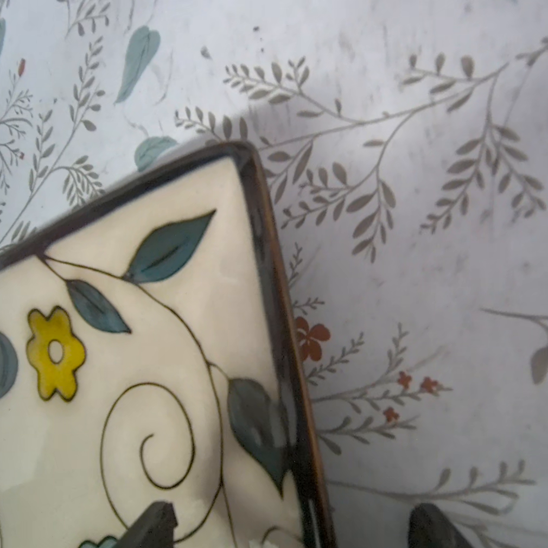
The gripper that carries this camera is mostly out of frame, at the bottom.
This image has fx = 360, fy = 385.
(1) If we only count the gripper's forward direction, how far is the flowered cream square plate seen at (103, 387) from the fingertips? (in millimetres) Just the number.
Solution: 41
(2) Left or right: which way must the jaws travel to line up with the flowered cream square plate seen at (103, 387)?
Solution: left
